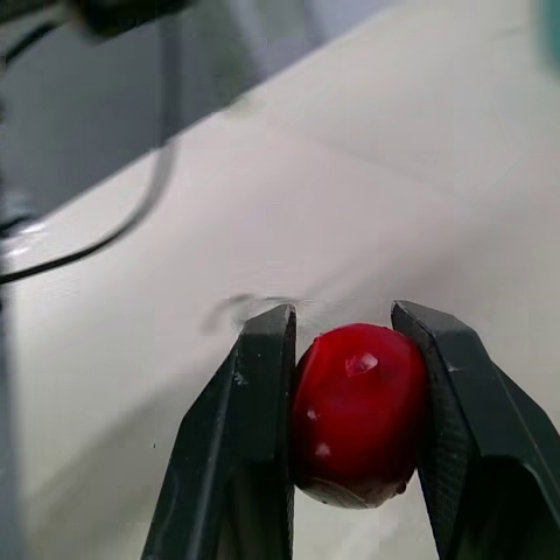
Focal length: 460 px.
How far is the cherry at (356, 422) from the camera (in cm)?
7.3
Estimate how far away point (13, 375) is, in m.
0.413
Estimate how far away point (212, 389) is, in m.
0.067
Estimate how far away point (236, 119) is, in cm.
66.0
